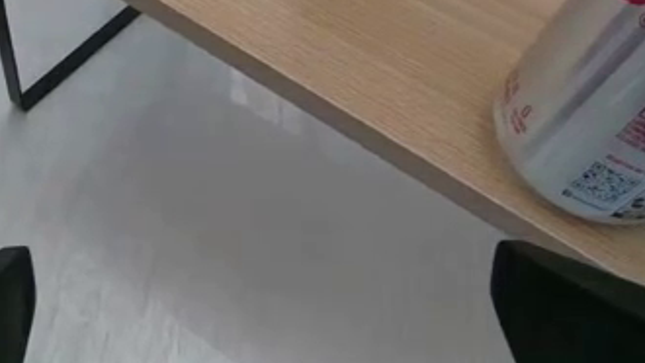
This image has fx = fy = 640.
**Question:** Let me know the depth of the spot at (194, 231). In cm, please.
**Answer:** 34.8cm.

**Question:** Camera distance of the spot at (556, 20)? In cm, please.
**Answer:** 20.6cm.

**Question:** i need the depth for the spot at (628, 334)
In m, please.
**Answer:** 0.089m.

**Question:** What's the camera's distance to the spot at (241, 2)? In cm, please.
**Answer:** 24.2cm.

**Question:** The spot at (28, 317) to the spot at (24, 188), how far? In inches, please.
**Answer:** 10.5in.

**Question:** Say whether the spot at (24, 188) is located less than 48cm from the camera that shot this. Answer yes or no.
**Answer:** Yes.

